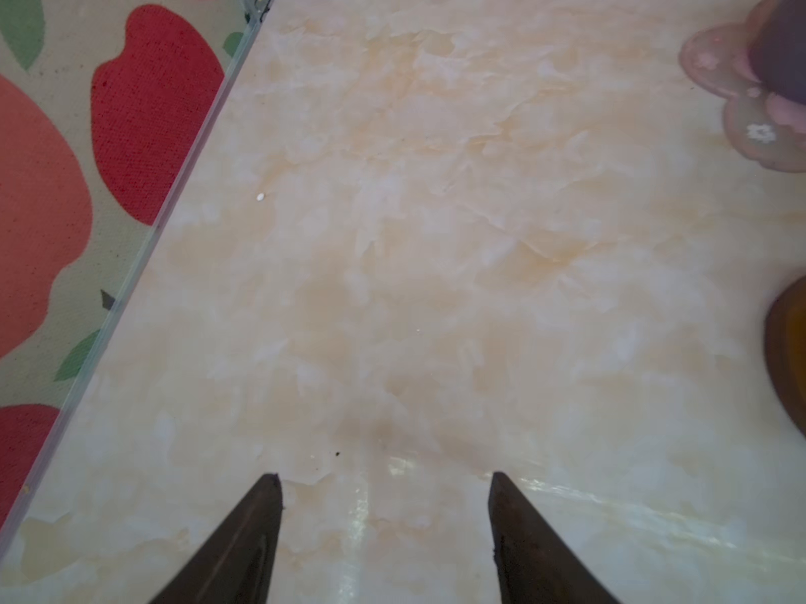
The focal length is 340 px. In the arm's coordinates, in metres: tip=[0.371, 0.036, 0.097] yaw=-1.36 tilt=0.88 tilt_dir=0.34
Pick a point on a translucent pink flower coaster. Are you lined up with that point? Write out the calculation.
Translucent pink flower coaster: pixel (762, 137)
Going straight down, the gripper lands at: (406, 471)
Gap right in the picture ≈ 0.225 m
Gap up in the picture ≈ 0.174 m
Picture right, in the arm's axes = (cos(yaw), sin(yaw)) = (cos(-1.36), sin(-1.36)) = (0.209, -0.978)
Picture up, in the arm's axes = (-sin(yaw), cos(yaw)) = (0.978, 0.209)
Move = gap right × picture right + gap up × picture up = 0.225 × (0.209, -0.978) + 0.174 × (0.978, 0.209) = (0.217, -0.184) m
Target = tip + move = (0.371, 0.036) + (0.217, -0.184) = (0.588, -0.148) m
Length of the move = √(0.217² + (-0.184)²) = 0.285 m
Lined up (within 0.02 m)? 0.285 ≥ 0.02, so no
